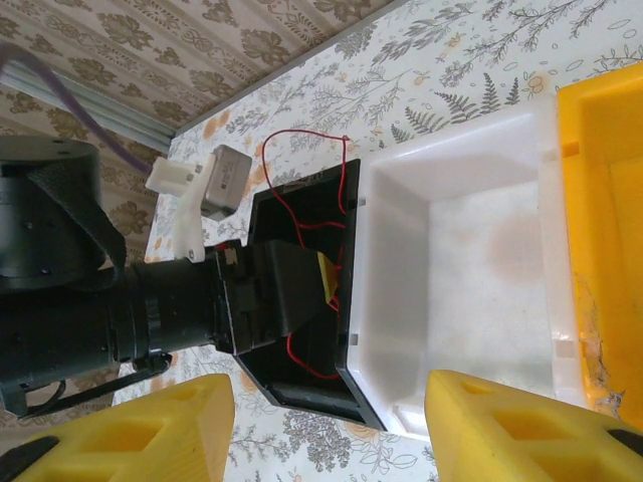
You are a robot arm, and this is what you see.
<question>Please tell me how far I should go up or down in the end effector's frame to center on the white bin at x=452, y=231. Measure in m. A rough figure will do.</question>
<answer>0.05 meters down</answer>
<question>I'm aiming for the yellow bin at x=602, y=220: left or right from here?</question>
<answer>Right</answer>
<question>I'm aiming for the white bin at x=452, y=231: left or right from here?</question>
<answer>Right</answer>
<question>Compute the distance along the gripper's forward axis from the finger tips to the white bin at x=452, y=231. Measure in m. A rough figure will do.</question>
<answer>About 0.20 meters</answer>
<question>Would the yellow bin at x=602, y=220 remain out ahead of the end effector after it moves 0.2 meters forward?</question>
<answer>No</answer>
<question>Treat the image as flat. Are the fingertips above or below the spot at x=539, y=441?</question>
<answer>Above</answer>
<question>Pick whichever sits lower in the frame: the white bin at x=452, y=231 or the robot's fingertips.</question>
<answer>The robot's fingertips</answer>
